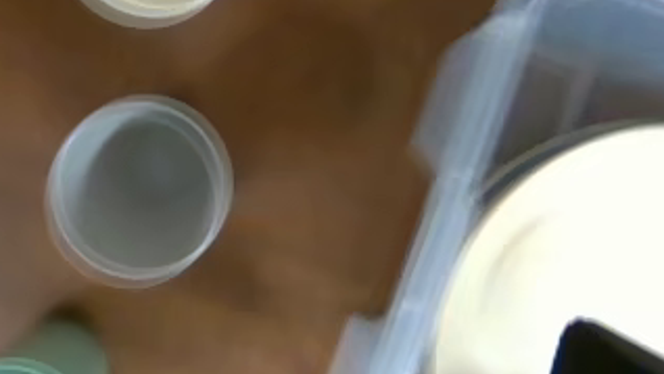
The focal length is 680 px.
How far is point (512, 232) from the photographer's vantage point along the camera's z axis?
0.362 m

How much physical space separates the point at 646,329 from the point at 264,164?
218 millimetres

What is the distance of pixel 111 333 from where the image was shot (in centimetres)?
38.2

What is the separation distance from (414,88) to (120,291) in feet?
0.655

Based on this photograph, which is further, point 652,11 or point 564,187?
point 564,187

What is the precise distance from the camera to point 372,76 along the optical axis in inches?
14.75

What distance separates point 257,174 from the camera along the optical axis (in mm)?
377

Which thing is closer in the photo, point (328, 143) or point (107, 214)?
point (107, 214)

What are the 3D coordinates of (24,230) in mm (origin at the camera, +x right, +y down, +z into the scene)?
(-174, 25, 366)

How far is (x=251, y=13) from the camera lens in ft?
1.188

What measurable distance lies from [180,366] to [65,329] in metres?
0.068

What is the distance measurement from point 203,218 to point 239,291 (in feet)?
0.155

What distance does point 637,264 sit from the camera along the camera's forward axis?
14.90 inches

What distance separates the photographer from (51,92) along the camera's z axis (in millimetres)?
356

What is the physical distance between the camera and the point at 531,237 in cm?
36.6

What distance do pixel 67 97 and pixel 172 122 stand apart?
6.0 centimetres

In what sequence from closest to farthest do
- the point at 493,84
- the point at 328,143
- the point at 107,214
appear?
the point at 493,84 < the point at 107,214 < the point at 328,143

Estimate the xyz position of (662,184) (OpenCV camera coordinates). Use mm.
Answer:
(159, -2, 355)

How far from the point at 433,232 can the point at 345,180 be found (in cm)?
12.6

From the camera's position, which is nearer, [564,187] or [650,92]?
[564,187]

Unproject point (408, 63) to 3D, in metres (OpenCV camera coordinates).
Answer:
(0.041, -0.068, 0.376)

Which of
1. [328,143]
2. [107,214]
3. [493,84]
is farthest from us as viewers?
[328,143]

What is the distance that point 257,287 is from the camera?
1.270ft
